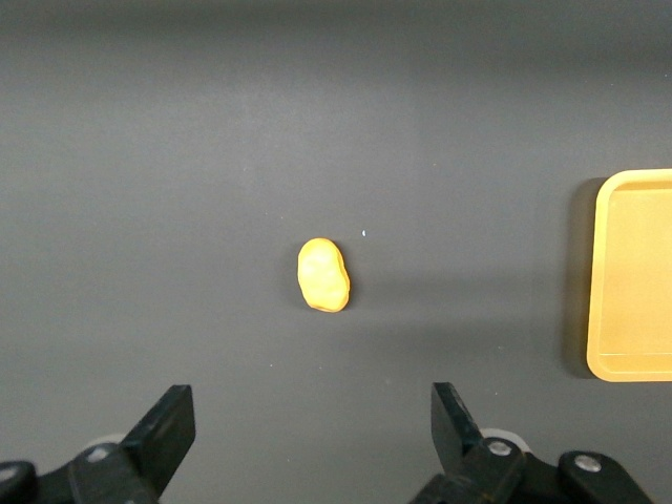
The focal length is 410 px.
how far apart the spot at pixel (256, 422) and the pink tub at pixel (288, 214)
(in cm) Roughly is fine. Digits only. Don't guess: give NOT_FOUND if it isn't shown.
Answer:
NOT_FOUND
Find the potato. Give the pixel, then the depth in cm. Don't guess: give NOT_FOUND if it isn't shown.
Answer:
(324, 275), 48 cm
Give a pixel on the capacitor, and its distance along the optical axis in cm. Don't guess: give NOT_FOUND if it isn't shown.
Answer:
NOT_FOUND
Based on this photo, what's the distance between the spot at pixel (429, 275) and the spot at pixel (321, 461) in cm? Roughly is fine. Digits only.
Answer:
31
